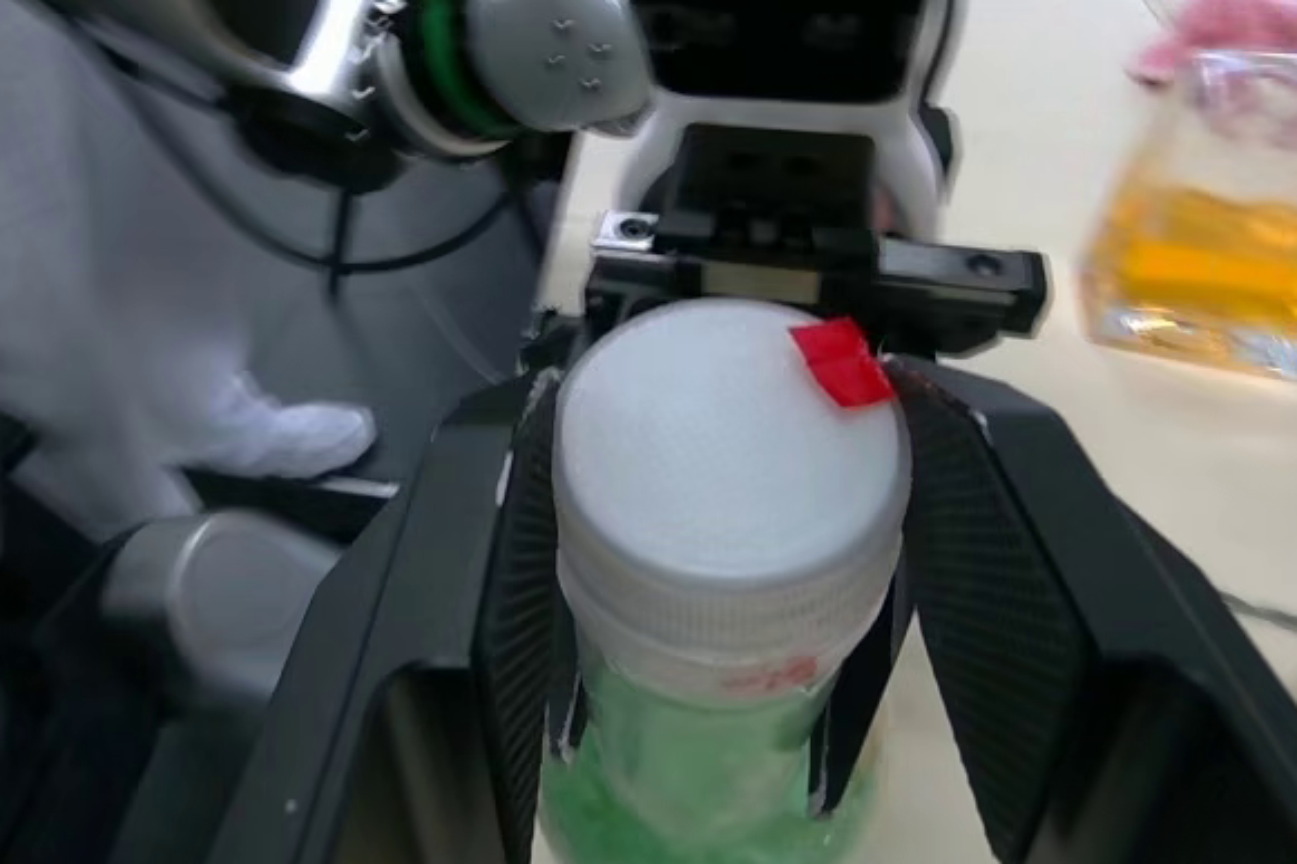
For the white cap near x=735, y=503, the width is thirty-four millimetres.
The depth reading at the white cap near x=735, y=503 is eighty-five millimetres.
